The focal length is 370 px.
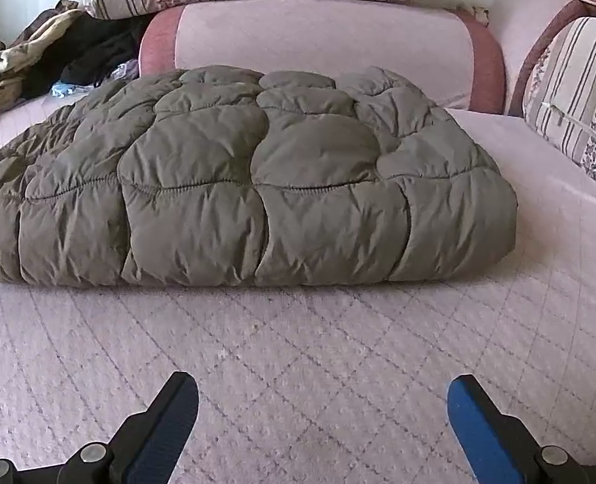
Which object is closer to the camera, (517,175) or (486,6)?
(517,175)

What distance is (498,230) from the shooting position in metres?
0.245

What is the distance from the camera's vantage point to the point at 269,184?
9.76 inches

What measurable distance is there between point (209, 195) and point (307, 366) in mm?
126

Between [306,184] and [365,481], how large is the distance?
187mm

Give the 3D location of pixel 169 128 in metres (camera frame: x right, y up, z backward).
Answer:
(-0.097, 0.087, -0.260)

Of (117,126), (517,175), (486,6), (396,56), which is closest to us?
(117,126)

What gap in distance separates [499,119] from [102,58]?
0.893 meters

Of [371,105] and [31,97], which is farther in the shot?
[31,97]

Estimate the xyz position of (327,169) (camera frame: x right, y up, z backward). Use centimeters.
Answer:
(2.0, 5.0, -25.0)

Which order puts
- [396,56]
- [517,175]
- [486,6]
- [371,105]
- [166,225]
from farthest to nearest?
[486,6], [396,56], [517,175], [371,105], [166,225]

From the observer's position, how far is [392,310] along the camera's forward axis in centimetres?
26.2

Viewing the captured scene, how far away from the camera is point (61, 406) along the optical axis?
7.41 inches

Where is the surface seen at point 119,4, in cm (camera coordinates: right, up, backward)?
(-41.4, 55.1, -64.9)

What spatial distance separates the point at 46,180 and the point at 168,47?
0.553 meters

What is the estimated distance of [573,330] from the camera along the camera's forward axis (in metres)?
0.245

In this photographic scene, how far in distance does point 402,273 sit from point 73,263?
0.238m

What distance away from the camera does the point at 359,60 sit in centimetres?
66.0

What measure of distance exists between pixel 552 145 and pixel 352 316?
652mm

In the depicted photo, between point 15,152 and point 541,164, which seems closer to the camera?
point 15,152

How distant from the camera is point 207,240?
9.18 inches

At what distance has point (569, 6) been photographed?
53.3 centimetres

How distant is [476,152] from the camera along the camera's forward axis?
0.871 feet
